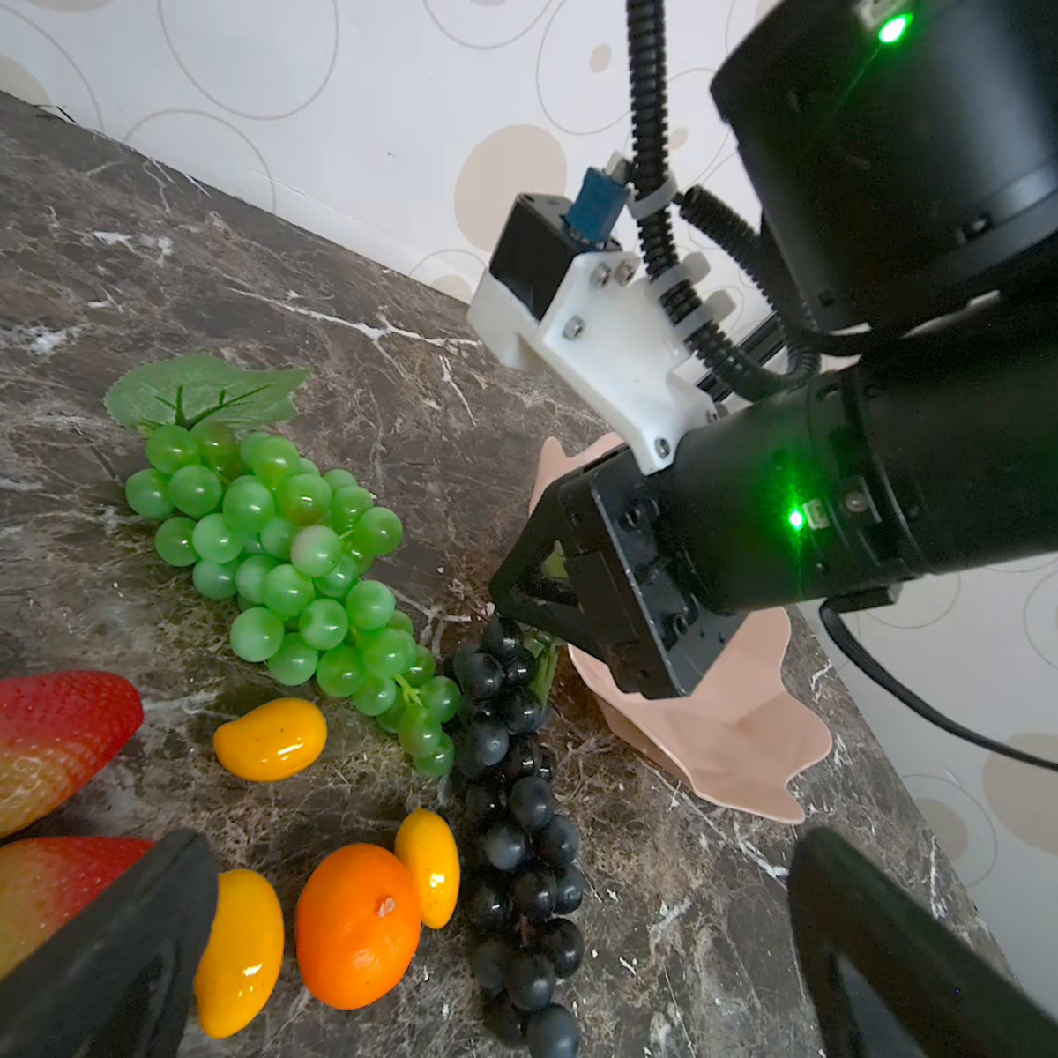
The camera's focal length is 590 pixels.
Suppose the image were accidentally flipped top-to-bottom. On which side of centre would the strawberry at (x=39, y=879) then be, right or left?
Left.
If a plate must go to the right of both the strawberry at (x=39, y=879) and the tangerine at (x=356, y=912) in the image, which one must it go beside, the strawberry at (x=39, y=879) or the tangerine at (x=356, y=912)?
The tangerine.
